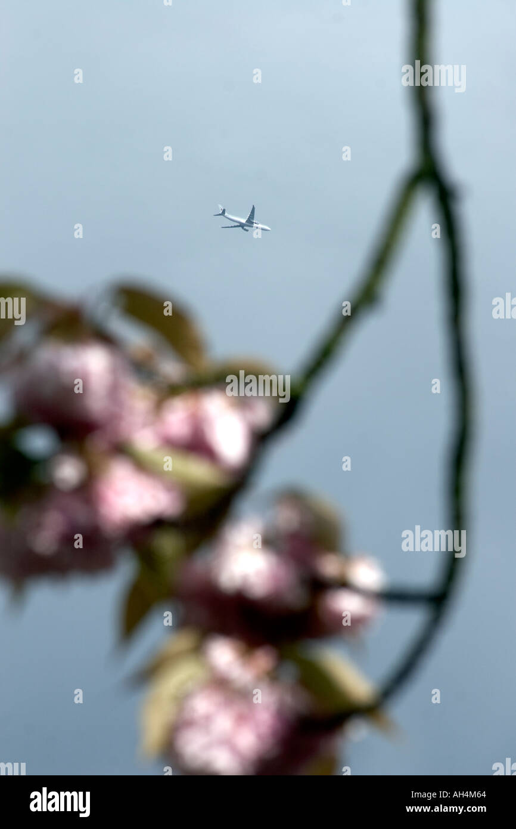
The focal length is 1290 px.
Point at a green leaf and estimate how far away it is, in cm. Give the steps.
Position in the image: (169, 699)
Opposite edges: (143, 752), (192, 652)
Apparent size = sqrt((192 - 143)**2 + (752 - 652)**2) = 111 px
Real size ~ 5.6 cm
Distance from the camera = focal length * real size / apparent size = 1290 * 5.6 / 111 = 65.1 cm
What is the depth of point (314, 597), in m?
0.644
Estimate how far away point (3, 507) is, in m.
0.617
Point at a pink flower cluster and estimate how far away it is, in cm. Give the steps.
Position in the image: (278, 586)
Opposite edges: (180, 581), (378, 589)
Apparent size = sqrt((378 - 180)**2 + (589 - 581)**2) = 198 px
Real size ~ 9.8 cm
Distance from the camera = focal length * real size / apparent size = 1290 * 9.8 / 198 = 63.8 cm
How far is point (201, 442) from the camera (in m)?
0.650
